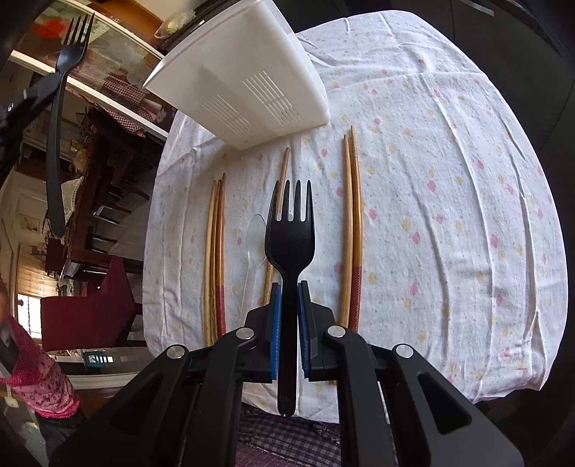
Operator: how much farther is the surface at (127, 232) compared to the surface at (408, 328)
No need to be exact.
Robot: It's 1924 mm farther away.
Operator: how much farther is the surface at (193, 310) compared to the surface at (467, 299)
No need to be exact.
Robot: It's 133 mm farther away.
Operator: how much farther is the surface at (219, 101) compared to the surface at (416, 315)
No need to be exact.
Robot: It's 38 mm farther away.
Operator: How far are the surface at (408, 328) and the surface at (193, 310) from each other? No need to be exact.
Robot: Estimated: 247 mm.
